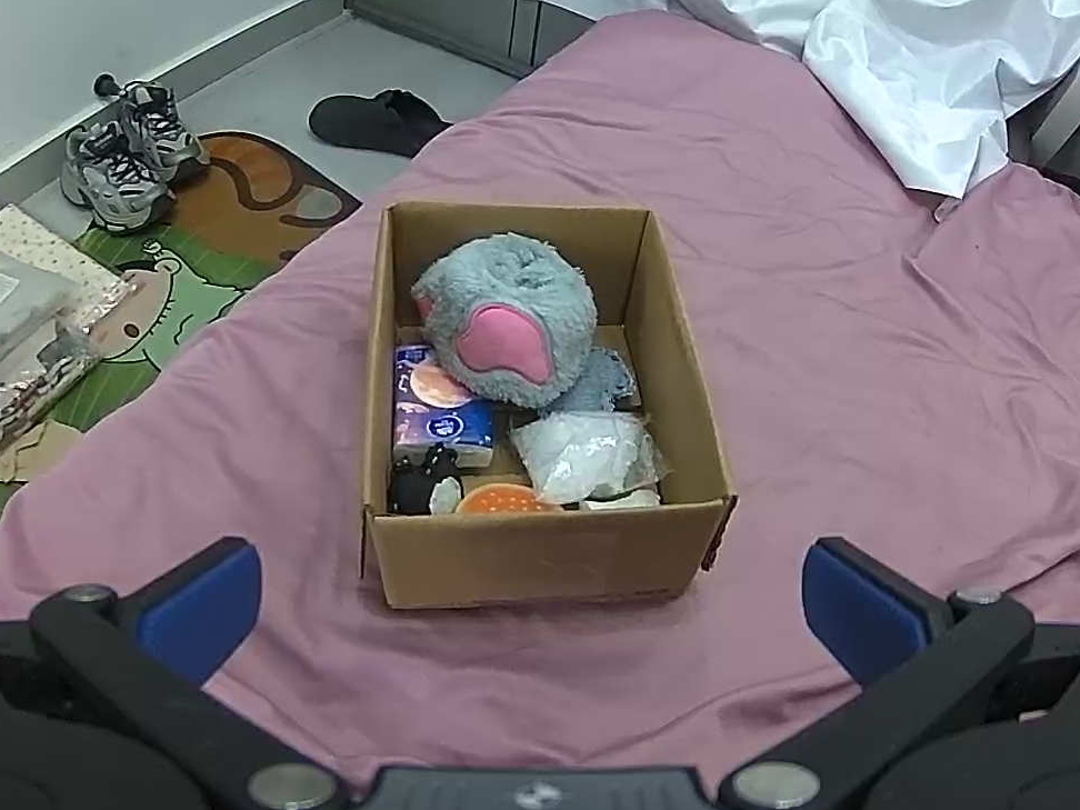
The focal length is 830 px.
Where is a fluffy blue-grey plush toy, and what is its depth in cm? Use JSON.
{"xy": [503, 306], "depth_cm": 41.1}
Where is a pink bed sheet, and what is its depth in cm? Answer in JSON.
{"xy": [1003, 391], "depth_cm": 50.8}
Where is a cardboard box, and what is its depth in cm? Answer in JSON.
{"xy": [436, 561], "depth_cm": 34.0}
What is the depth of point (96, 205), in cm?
115.3
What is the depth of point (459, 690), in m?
0.36
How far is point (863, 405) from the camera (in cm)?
49.2
